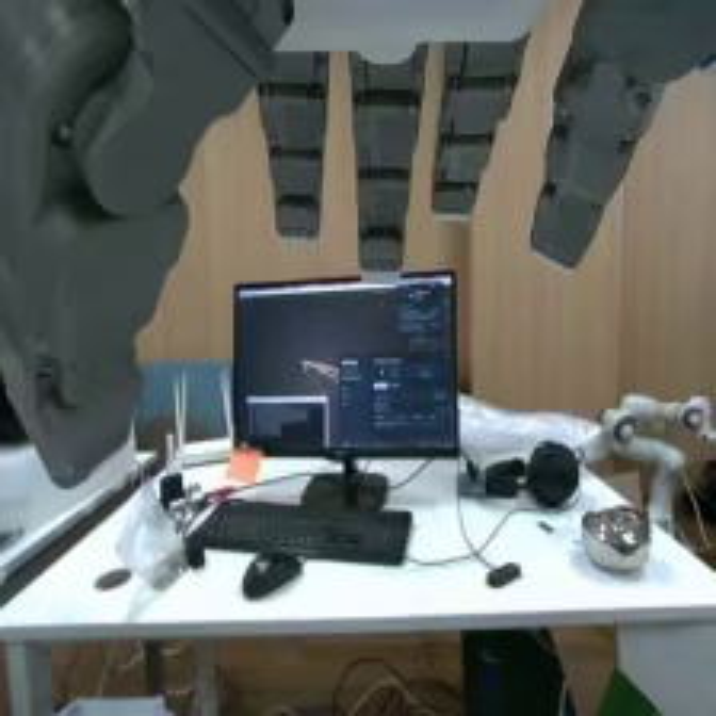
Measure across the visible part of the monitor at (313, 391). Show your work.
True span ≈ 53.8 cm
Endpoints: (234, 393), (454, 388)
Span in the image = √((454 − 234)² + (393 − 388)²) = 220 px
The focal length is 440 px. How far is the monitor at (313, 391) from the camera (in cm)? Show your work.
Depth = focal length × true span ÷ span in the image = 440 × 53.8 ÷ 220 = 107.6 cm
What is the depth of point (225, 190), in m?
2.750
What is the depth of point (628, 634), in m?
0.711
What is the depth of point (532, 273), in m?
2.464
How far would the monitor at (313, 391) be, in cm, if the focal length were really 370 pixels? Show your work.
Depth = focal length × true span ÷ span in the image = 370 × 53.8 ÷ 220 = 90.5 cm
